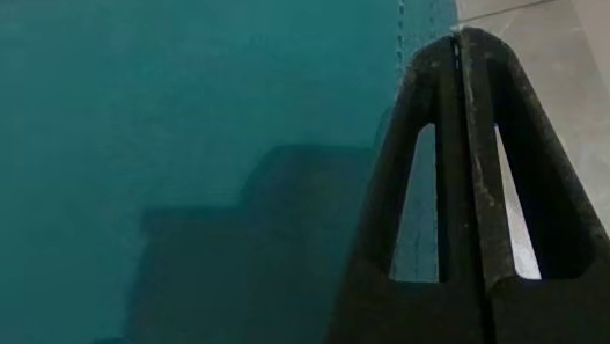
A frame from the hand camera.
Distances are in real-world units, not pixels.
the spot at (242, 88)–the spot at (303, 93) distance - 0.014 m
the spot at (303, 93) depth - 0.165 m
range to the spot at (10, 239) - 0.171 m
